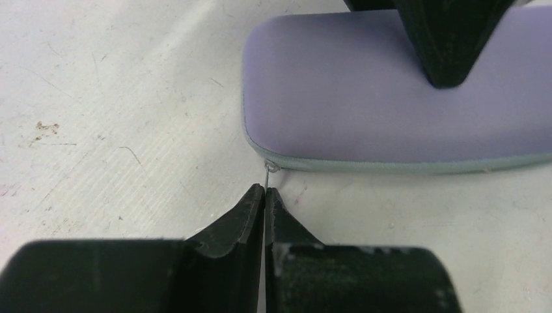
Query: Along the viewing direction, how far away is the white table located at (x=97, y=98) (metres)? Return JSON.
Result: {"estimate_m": 0.183}
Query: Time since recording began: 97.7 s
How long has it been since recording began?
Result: It has been 97.7 s since recording began.
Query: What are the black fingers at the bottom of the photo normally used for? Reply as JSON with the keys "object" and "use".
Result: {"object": "black gripper fingers", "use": "grasping and holding things"}
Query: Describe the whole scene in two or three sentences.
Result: A lavender, case-like object with rounded corners rests on a pale, slightly marked surface. Two black gripper fingers at the bottom meet around a thin piece at the object's corner. Another black tool reaches in from the top and overlaps the object.
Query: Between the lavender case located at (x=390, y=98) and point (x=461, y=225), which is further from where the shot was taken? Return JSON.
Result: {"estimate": "point (x=461, y=225)"}
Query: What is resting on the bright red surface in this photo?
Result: The surface is not bright red but pale and off-white, and a rounded, case-like object is resting on it.
